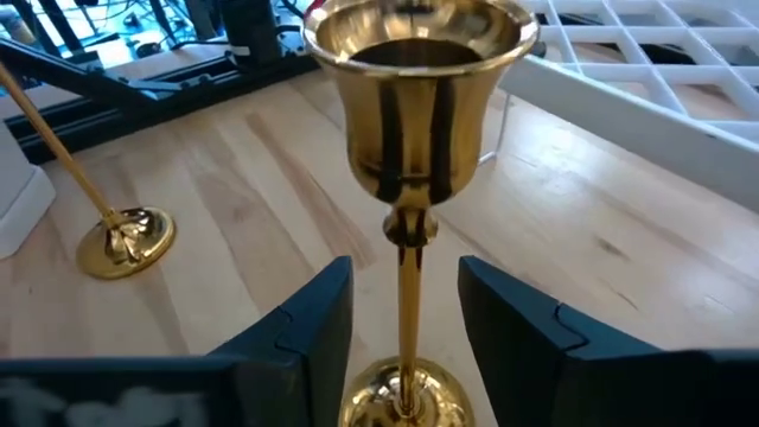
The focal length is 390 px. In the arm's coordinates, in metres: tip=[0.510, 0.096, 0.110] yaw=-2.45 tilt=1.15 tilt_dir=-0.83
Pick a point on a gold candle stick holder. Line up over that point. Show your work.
Gold candle stick holder: at (415, 55)
Spot straight below the gripper: (415, 278)
Error right in the picture ~ 0.003 m
Error up in the picture ~ 0.004 m
Picture right, in the arm's axes = (cos(yaw), sin(yaw)) = (cos(-2.45), sin(-2.45)) = (-0.770, -0.638)
Picture up, in the arm's axes = (-sin(yaw), cos(yaw)) = (0.638, -0.770)
Move = error right * picture right + error up * picture up = 0.003 * (-0.770, -0.638) + 0.004 * (0.638, -0.770) = (0.000, -0.005) m
New position = tip + move = (0.510, 0.096) + (0.000, -0.005) = (0.510, 0.091) m
Length of the move = sqrt(0.000**2 + (-0.005)**2) = 0.005 m
Already lined up (within 0.02 m)? 0.005 < 0.02, so yes
